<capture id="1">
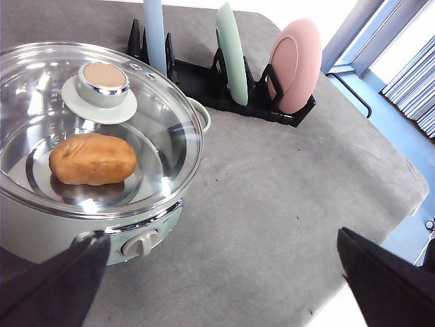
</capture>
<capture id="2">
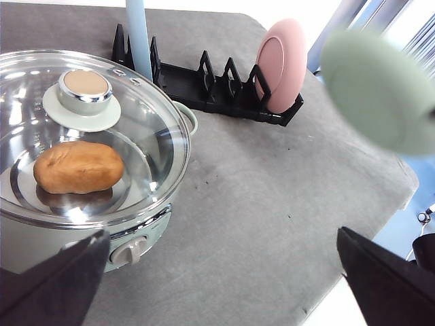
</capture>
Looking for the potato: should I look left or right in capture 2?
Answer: Left
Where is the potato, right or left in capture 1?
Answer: Left
